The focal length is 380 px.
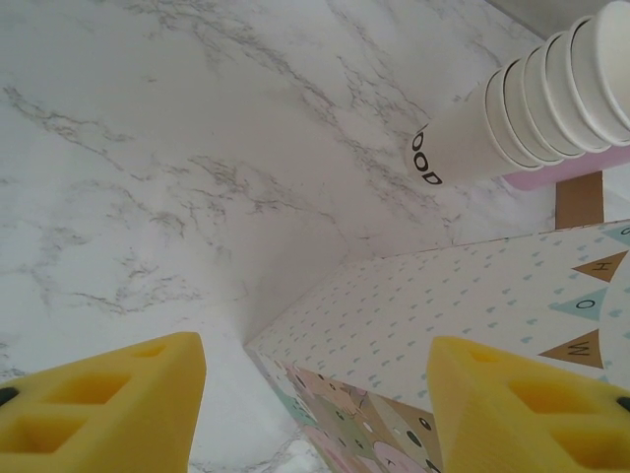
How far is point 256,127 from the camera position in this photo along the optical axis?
324mm

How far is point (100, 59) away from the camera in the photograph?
277 millimetres

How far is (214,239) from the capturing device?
0.294 metres

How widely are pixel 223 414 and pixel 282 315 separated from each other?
0.082 m

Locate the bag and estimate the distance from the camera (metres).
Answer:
[463,306], 0.163 metres

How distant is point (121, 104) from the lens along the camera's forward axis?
10.98 inches

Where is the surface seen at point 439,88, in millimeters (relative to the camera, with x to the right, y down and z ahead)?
(143, -167, 433)

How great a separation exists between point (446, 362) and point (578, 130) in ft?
0.780

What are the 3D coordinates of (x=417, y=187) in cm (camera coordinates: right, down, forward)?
(10.8, -4.9, 39.4)

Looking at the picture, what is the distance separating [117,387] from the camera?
0.230 feet

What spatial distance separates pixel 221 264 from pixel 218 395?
0.095 m

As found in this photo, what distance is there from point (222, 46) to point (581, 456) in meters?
0.347

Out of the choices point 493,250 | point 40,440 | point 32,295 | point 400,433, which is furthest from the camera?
point 32,295

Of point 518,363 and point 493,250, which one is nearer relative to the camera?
point 518,363

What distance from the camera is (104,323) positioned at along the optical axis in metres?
0.253

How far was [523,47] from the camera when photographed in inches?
20.55

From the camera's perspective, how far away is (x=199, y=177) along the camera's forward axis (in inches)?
11.65
